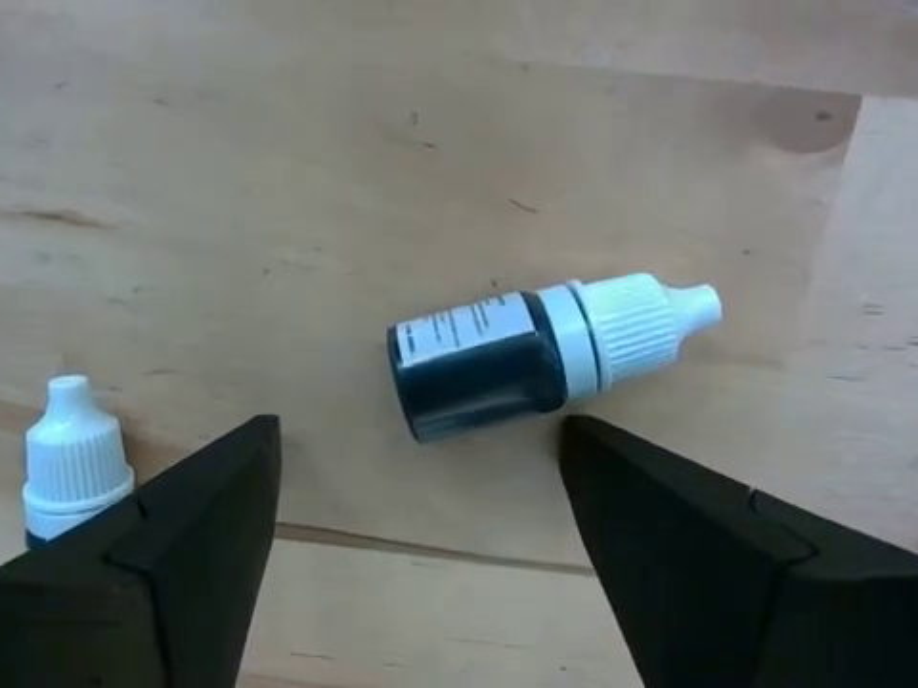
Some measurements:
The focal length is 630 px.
- If y coordinates were measured upward from the bottom edge of the photo, which of the small bottle @ (521, 352) or the white cap @ (79, 471) would have the smaller y?
a: the small bottle
b: the white cap
- b
- Suppose the white cap @ (79, 471) and the small bottle @ (521, 352) switched positions. On which side of the white cap @ (79, 471) would the small bottle @ (521, 352) then be, left or right?
a: left
b: right
- a
- For the slowest grab of the white cap @ (79, 471), should the gripper parked at the left or right edge of the picture be used?
a: right
b: left
- a
